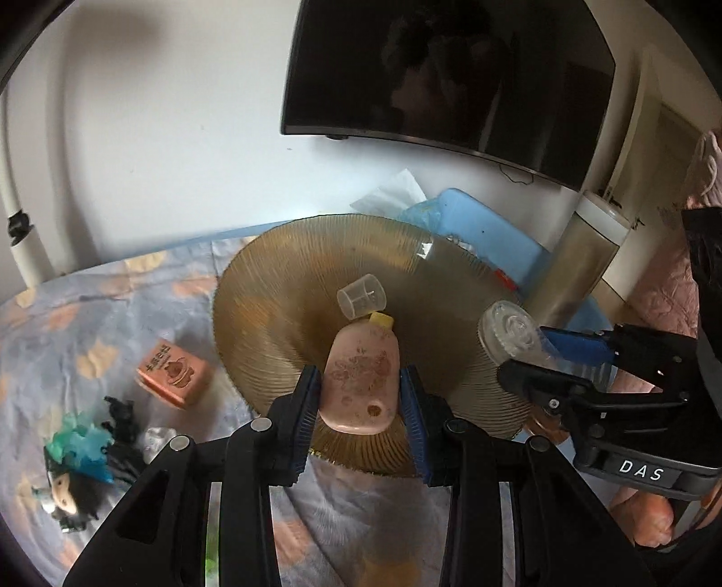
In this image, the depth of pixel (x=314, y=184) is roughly 393 mm.
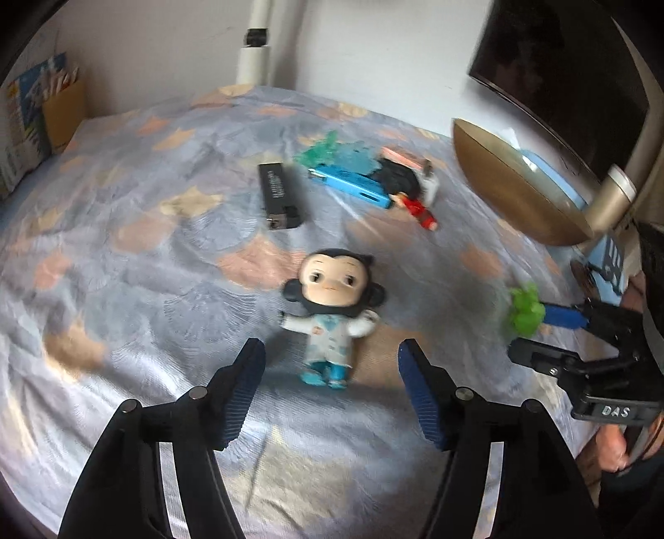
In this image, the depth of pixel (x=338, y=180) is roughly 220 mm.
